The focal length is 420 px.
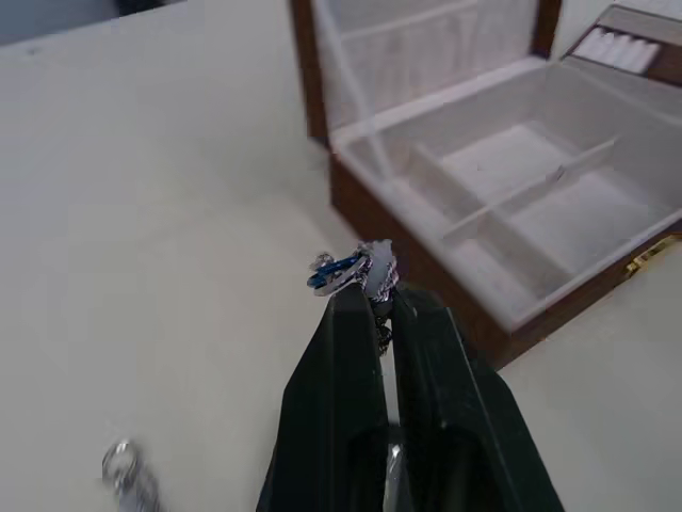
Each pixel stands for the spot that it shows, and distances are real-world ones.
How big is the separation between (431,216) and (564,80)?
0.185 metres

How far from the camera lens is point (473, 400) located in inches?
2.45

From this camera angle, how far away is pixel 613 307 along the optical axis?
0.859 feet

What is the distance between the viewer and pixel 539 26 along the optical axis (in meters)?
0.356

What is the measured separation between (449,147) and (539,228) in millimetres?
100

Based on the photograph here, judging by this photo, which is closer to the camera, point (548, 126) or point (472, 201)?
point (472, 201)

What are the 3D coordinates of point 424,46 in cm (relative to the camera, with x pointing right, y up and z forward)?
(6.0, 15.0, 30.5)

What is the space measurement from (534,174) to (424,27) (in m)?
0.140

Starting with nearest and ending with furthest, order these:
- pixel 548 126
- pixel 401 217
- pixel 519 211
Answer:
1. pixel 401 217
2. pixel 519 211
3. pixel 548 126

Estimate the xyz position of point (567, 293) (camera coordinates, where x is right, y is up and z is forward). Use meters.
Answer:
(0.111, -0.020, 0.207)

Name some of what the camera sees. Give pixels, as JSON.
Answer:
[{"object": "small silvery chain", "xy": [358, 269]}]

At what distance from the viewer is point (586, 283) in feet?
0.701

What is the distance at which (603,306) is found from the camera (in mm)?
263

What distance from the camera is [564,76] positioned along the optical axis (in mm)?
356

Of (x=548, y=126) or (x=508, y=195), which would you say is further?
(x=548, y=126)

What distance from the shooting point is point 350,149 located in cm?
28.4

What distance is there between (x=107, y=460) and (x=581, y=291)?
262mm

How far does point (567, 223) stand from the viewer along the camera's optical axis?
0.296 metres
